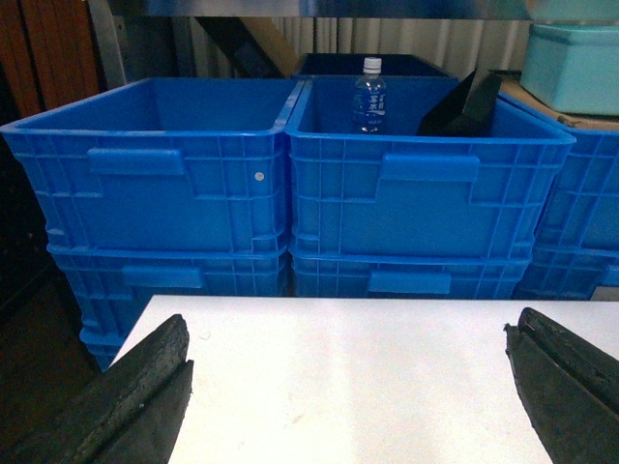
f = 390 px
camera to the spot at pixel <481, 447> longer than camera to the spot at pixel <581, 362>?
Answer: yes
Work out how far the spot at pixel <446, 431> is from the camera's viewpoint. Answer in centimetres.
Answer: 34.8
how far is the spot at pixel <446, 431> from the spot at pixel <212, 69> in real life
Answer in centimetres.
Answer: 124.4
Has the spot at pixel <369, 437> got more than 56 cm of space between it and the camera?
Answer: no
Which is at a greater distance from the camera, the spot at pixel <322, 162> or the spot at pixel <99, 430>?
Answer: spot at pixel <322, 162>
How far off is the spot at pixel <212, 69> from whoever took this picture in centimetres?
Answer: 125.2
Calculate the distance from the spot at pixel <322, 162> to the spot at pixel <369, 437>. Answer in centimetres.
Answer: 27.8
